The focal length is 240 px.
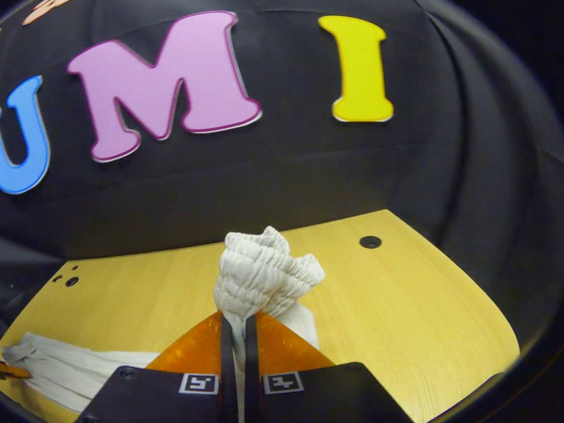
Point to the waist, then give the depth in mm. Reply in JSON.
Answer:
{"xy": [267, 275], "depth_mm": 126}

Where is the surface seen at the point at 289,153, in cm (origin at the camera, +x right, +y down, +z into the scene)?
(2.1, -16.0, 54.3)

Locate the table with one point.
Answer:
(422,322)

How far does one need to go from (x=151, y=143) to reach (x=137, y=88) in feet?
0.487

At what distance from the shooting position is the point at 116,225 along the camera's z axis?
505mm

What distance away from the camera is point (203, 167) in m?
0.501

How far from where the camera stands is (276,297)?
134 millimetres

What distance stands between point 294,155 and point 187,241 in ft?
1.291

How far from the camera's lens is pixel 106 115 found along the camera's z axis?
34.5cm

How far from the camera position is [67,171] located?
37.1cm

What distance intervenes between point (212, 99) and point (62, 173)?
0.429 meters

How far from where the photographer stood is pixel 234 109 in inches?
17.42

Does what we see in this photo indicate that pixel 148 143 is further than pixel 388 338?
Yes

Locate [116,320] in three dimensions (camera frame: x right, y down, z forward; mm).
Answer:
(-325, 261, 329)

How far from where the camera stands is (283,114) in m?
0.483

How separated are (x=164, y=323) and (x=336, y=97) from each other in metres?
0.665

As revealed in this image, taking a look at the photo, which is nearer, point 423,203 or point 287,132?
point 287,132

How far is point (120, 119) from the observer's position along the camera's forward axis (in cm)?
36.3
